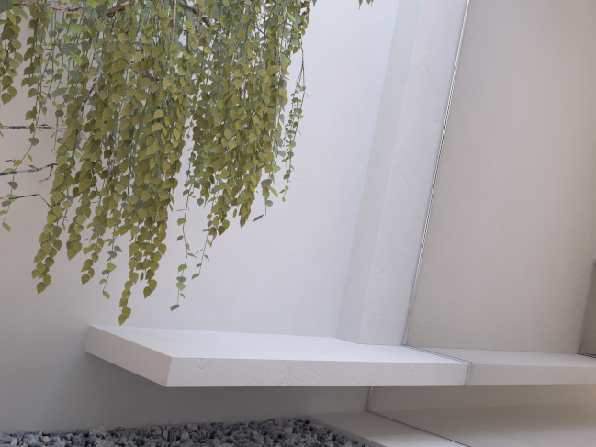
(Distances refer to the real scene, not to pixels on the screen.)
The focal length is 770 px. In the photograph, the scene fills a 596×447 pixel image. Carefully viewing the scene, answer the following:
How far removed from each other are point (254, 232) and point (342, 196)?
0.50 meters

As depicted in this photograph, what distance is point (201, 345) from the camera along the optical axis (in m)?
3.20

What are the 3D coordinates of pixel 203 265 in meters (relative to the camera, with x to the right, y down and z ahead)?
(-0.38, 0.19, 3.65)

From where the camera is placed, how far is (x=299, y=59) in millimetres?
3822

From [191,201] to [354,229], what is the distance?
854 mm

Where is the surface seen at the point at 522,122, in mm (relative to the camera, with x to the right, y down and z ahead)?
(1038, -496, 3629)

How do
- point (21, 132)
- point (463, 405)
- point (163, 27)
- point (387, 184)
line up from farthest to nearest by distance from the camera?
point (387, 184) > point (463, 405) > point (21, 132) > point (163, 27)

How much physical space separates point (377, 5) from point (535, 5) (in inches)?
31.9

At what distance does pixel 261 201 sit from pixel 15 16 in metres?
1.98

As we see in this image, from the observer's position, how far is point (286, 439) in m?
3.59

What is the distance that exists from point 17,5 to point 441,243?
248 centimetres

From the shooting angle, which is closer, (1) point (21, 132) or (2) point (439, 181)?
(1) point (21, 132)

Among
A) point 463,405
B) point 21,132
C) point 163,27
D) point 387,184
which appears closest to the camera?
point 163,27

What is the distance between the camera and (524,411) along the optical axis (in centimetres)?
332

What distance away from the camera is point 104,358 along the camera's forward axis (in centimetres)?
327

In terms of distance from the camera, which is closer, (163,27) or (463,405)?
(163,27)

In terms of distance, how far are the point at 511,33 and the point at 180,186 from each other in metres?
1.70

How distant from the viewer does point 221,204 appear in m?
1.80

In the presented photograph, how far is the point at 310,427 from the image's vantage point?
381 cm

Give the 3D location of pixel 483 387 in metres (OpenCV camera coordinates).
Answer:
(0.85, 0.77, 3.55)

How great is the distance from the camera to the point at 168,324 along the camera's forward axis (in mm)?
3591

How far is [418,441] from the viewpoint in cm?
362

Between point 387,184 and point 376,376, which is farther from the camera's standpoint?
point 387,184
